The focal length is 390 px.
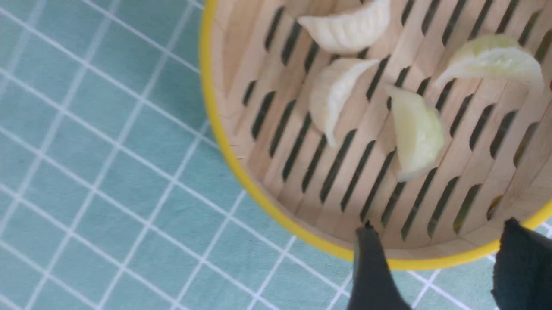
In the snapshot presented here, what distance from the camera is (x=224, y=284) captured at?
30.0 cm

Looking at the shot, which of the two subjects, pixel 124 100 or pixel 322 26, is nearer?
pixel 322 26

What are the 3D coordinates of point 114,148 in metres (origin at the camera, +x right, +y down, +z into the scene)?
(-0.129, -0.011, 0.299)

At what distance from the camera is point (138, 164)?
11.76 inches

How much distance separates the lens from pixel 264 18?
0.836 feet

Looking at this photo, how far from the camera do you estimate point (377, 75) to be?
25.6 centimetres

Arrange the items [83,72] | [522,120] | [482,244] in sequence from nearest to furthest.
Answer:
[482,244]
[522,120]
[83,72]

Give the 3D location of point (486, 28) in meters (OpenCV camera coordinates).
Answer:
(0.125, -0.083, 0.244)

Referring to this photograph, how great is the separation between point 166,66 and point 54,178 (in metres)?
0.126

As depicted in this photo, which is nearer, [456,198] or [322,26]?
[322,26]

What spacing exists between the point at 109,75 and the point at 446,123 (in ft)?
0.787

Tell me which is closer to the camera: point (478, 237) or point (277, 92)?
point (478, 237)

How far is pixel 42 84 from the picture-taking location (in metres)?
0.298

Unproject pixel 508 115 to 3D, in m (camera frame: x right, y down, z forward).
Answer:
(0.141, -0.030, 0.248)

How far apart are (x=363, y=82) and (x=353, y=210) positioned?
85 millimetres

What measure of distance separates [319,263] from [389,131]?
111 millimetres

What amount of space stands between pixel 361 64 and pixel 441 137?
0.223 ft

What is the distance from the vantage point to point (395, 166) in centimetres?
25.4

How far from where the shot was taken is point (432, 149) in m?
0.241

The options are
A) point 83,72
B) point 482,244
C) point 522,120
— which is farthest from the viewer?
point 83,72

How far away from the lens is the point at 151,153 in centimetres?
29.7

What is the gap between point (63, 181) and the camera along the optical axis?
0.307 meters

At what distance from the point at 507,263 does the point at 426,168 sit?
148 mm
